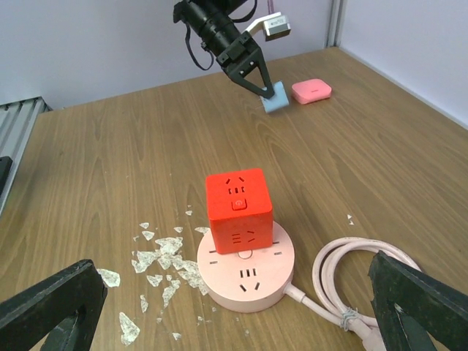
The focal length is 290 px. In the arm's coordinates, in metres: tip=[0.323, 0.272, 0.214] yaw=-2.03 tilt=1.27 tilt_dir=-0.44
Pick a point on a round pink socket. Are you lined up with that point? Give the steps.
Round pink socket: pixel (248, 281)
Going straight down, the gripper lands: below the picture
Error right in the picture ≈ 0.001 m
Error up in the picture ≈ 0.081 m
Picture right, in the arm's axes = (cos(yaw), sin(yaw)) = (cos(-2.03), sin(-2.03)) = (-0.443, -0.896)
Picture up, in the arm's axes = (-sin(yaw), cos(yaw)) = (0.896, -0.443)
Move = error right * picture right + error up * picture up = 0.001 * (-0.443, -0.896) + 0.081 * (0.896, -0.443) = (0.072, -0.037) m
Goal = tip + move = (0.323, 0.272) + (0.072, -0.037) = (0.395, 0.235) m
Distance to move = sqrt(0.072^2 + (-0.037)^2) = 0.081 m
Lined up (within 0.02 m)? 0.081 >= 0.02, so no
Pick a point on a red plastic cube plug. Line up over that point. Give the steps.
Red plastic cube plug: pixel (238, 210)
Going straight down, the gripper lands: below the picture
Error right in the picture ≈ -0.005 m
Error up in the picture ≈ 0.118 m
Picture right, in the arm's axes = (cos(yaw), sin(yaw)) = (cos(-2.03), sin(-2.03)) = (-0.443, -0.896)
Picture up, in the arm's axes = (-sin(yaw), cos(yaw)) = (0.896, -0.443)
Move = error right * picture right + error up * picture up = -0.005 * (-0.443, -0.896) + 0.118 * (0.896, -0.443) = (0.108, -0.048) m
Goal = tip + move = (0.323, 0.272) + (0.108, -0.048) = (0.431, 0.224) m
Distance to move = sqrt(0.108^2 + (-0.048)^2) = 0.118 m
Lined up already (within 0.02 m)? 0.118 >= 0.02, so no
